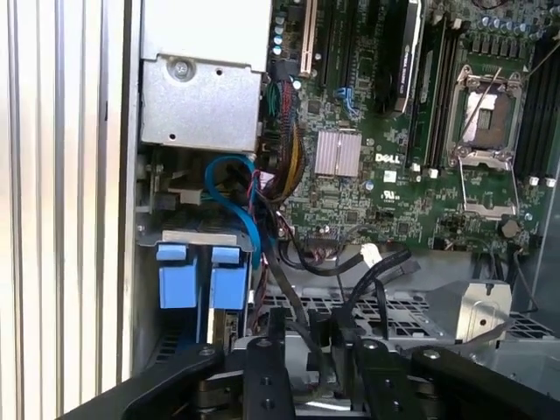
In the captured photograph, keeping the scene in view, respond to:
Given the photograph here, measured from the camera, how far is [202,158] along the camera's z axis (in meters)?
0.271

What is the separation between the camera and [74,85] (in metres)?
0.330

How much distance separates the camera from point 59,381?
1.227 ft

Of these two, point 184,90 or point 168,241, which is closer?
point 184,90

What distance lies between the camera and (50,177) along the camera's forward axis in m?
0.339

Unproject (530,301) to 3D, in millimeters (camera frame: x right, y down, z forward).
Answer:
(279, 97, 381)

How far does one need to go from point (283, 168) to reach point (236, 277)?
0.314ft

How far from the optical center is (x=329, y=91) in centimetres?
33.2

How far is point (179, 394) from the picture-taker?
99 mm

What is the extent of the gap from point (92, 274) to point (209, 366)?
309 millimetres

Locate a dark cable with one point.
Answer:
(301, 338)

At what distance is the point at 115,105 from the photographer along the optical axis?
33.9 cm

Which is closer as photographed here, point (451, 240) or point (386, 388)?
point (386, 388)

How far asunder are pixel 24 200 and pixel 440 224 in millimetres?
427

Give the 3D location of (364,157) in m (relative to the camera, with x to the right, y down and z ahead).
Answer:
(0.084, -0.056, 0.347)

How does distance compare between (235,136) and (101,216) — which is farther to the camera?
(101,216)

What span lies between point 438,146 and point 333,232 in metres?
0.137

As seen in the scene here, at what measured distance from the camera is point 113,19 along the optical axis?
0.328m
